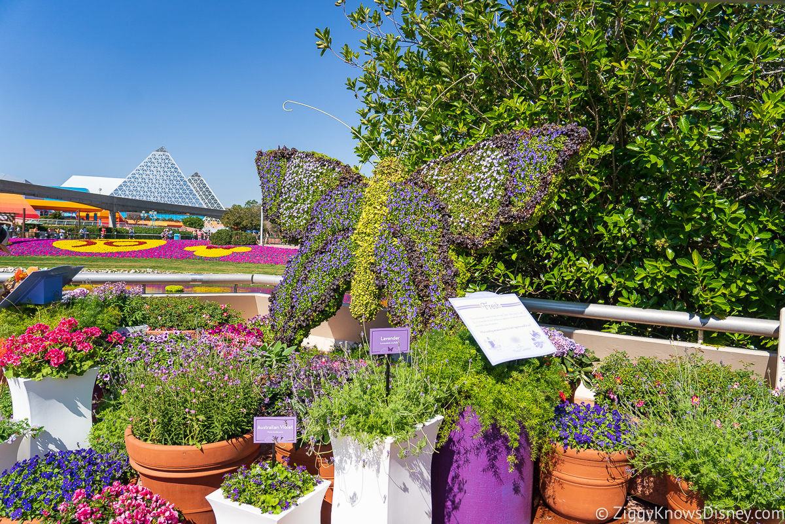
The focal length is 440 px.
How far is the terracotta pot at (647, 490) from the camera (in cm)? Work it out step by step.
Opposite edges: (627, 489), (666, 489)
Actual span ≈ 25.9 cm
Span in the image = 666 - 627 = 39 px
Distance from the camera = focal length × actual span / span in the image = 440 × 25.9 / 39 = 292.2 cm
